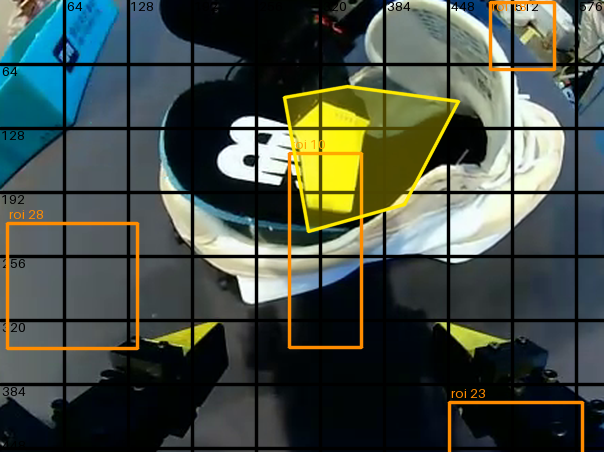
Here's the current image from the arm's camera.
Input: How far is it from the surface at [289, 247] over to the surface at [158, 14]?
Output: ~52.2 cm
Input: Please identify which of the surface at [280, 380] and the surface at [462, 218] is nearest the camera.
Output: the surface at [462, 218]
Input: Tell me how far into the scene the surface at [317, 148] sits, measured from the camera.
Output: ~10.6 cm
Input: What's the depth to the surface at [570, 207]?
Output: ~18.5 cm
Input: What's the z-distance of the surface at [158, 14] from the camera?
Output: ~36.7 cm
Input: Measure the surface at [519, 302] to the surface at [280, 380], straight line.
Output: ~19.2 cm
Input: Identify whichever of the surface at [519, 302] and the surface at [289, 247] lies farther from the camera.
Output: the surface at [519, 302]
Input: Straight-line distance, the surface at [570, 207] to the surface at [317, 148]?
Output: ~25.9 cm
